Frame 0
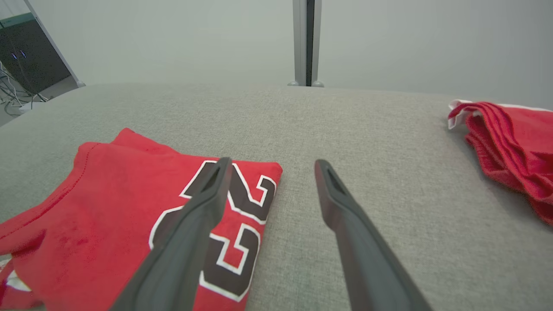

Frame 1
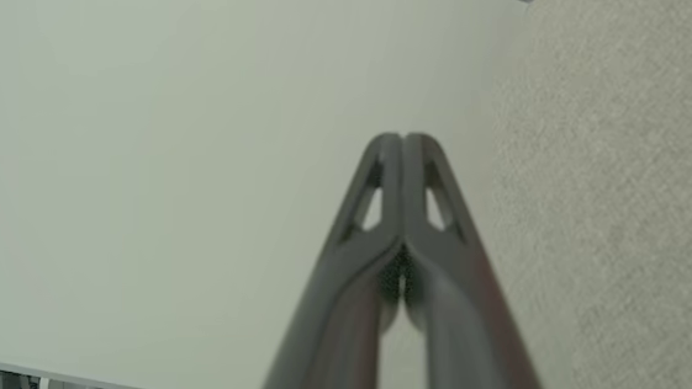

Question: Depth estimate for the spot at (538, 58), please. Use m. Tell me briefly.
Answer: Somewhere near 0.341 m.

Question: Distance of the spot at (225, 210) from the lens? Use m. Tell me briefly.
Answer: About 0.947 m from the camera.

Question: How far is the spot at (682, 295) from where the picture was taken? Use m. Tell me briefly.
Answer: About 0.183 m from the camera.

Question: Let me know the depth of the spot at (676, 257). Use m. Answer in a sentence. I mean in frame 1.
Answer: It's about 0.189 m away.

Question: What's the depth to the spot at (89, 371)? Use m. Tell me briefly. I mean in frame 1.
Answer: 1.261 m from the camera.

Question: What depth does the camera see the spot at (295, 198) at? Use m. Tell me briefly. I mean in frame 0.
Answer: Roughly 0.190 m.

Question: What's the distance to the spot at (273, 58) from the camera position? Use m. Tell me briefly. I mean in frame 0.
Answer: Depth: 0.651 m.

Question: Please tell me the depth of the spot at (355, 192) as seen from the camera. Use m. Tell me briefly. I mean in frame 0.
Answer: Looks like 0.188 m.

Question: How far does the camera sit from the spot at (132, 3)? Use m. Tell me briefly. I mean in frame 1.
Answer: 0.729 m or so.

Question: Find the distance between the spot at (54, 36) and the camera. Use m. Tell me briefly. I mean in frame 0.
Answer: Looks like 0.789 m.

